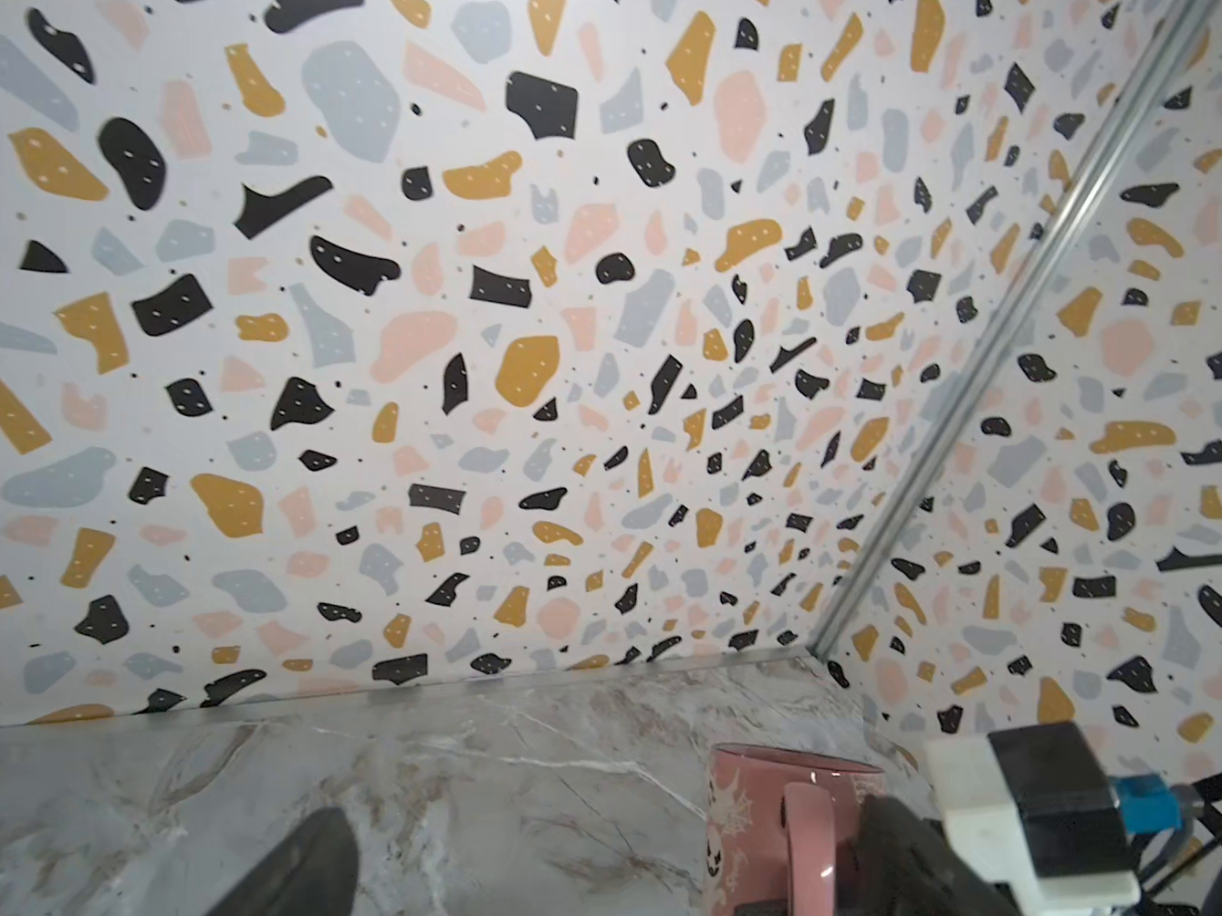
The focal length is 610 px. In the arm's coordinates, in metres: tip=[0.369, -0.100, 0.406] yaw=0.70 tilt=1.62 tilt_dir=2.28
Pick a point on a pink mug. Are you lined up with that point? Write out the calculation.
Pink mug: pixel (748, 863)
Where the gripper would land if lowered vertically: below the picture
Error right in the picture ≈ 0.117 m
Error up in the picture ≈ 0.121 m
Picture right, in the arm's axes = (cos(yaw), sin(yaw)) = (cos(0.70), sin(0.70)) = (0.765, 0.644)
Picture up, in the arm's axes = (-sin(yaw), cos(yaw)) = (-0.644, 0.765)
Move = error right * picture right + error up * picture up = 0.117 * (0.765, 0.644) + 0.121 * (-0.644, 0.765) = (0.012, 0.168) m
Goal = tip + move = (0.369, -0.100) + (0.012, 0.168) = (0.381, 0.068) m
Distance to move = sqrt(0.012^2 + 0.168^2) = 0.168 m
Lined up (within 0.02 m)? 0.168 >= 0.02, so no
